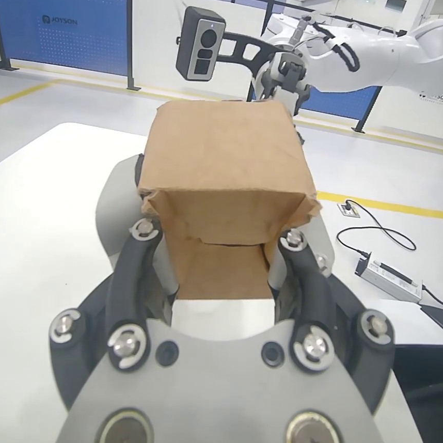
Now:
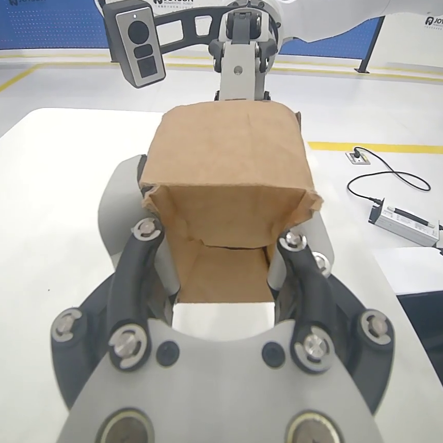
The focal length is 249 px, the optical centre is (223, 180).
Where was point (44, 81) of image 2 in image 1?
[60, 96]
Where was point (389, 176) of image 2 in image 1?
[377, 231]
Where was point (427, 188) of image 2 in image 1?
[412, 247]
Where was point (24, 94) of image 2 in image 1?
[39, 105]
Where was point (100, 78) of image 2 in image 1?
[115, 102]
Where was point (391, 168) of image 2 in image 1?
[380, 224]
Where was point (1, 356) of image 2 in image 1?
[16, 340]
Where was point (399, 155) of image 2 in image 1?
[388, 213]
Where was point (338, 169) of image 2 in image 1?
[330, 218]
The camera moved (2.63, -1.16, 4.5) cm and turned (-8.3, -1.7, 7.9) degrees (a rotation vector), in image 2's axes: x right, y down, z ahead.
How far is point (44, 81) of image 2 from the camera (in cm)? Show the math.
Same point in image 1: (60, 96)
Lens distortion: too large to triangulate
Estimated depth ≈ 221.4 cm
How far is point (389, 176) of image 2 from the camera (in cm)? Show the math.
Same point in image 1: (377, 231)
Lens distortion: too large to triangulate
Estimated depth ≈ 142.0 cm
